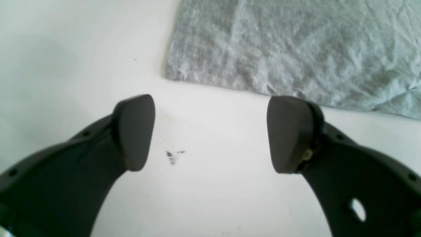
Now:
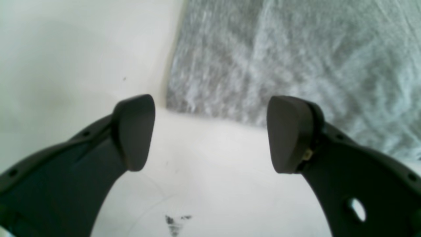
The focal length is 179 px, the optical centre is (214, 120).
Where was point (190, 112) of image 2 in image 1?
[183, 79]
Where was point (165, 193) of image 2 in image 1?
[166, 135]
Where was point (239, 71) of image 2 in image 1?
[220, 50]
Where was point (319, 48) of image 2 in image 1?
[282, 32]
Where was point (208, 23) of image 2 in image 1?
[196, 18]
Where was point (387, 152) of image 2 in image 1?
[335, 104]
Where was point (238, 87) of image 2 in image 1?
[219, 61]
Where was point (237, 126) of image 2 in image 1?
[219, 89]
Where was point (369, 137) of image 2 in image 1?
[319, 93]
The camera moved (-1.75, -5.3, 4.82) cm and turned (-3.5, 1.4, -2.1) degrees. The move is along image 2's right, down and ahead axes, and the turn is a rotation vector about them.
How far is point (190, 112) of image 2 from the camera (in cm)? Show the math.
Same point in image 1: (183, 79)
Lens distortion: small
Corrected for the turn = (183, 79) rotated by (3.5, -1.4, 2.1) degrees = (180, 66)
Disparity in y = 66 − 112 = -46 px
Pixels from centre = 66 − 120 = -54 px
Depth = (focal length × move down − pixels from centre × move ahead) ÷ disparity = (179 × (-5.3) − (-54) × 4.82) ÷ (-46) = (-948.7 − (-260.28)) ÷ (-46) = -688.42 ÷ (-46) = 15.0 cm
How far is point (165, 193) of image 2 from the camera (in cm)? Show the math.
Same point in image 1: (166, 135)
Lens distortion: small
Corrected for the turn = (166, 135) rotated by (3.5, -1.4, 2.1) degrees = (161, 122)
Disparity in y = 122 − 193 = -71 px
Pixels from centre = 122 − 120 = 2 px
Depth = (focal length × move down − pixels from centre × move ahead) ÷ disparity = (179 × (-5.3) − 2 × 4.82) ÷ (-71) = (-948.7 − 9.64) ÷ (-71) = -958.34 ÷ (-71) = 13.5 cm
